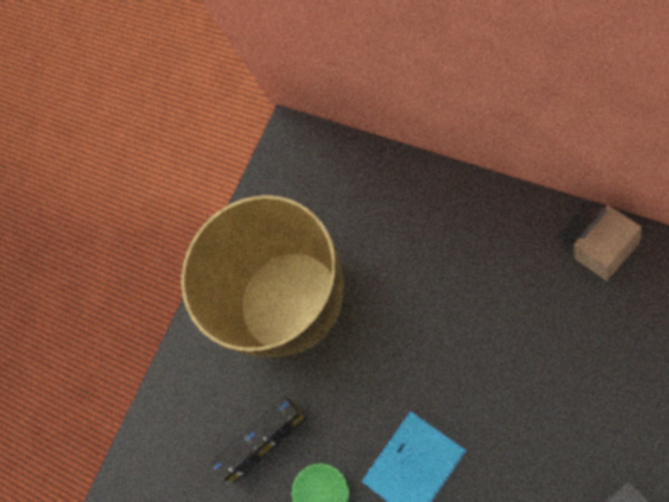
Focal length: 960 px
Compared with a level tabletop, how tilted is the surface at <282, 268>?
about 0 degrees
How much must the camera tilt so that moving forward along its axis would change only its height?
about 24 degrees
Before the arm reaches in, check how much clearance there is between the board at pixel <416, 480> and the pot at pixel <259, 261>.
about 13.6 cm
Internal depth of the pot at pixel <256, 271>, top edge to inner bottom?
about 13.2 cm
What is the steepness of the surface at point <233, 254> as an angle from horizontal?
about 76 degrees
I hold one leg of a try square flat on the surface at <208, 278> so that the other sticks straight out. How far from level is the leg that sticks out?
about 10 degrees
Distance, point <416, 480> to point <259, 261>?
about 34.4 cm
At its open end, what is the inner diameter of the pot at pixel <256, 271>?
about 18.3 cm
